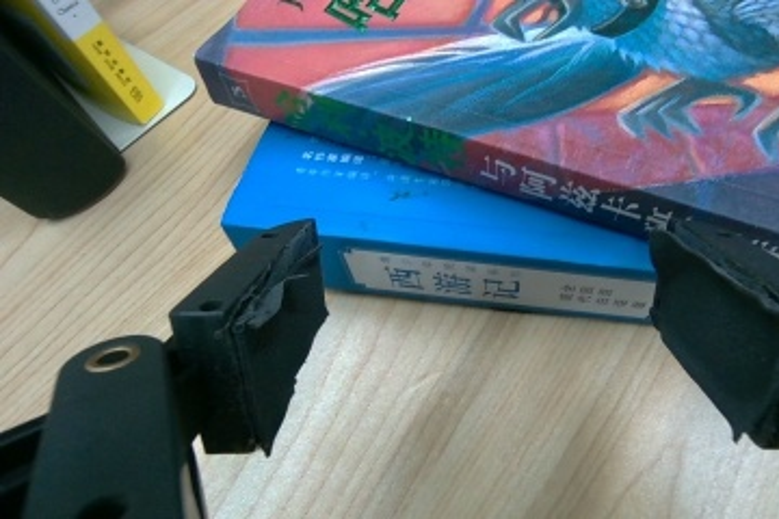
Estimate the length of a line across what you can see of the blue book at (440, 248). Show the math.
Actual size ≈ 3.5 cm
Edge pixels: (425, 299), (461, 185)
Size in the image = √((461 − 425)² + (299 − 185)²) = 120 px
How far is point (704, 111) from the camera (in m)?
0.108
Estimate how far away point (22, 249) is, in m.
0.169
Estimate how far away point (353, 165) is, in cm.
13.2
